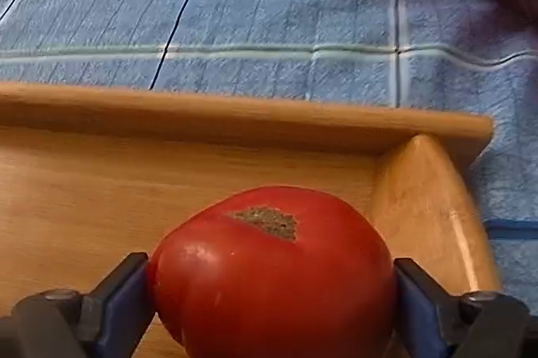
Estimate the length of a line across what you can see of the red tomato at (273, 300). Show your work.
Actual span ≈ 4.8 cm
Endpoints: (189, 357), (376, 232)
Apparent span = sqrt((376 - 189)^2 + (357 - 232)^2) = 225 px
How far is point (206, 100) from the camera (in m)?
0.222
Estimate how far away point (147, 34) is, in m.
0.288
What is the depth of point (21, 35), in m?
0.297
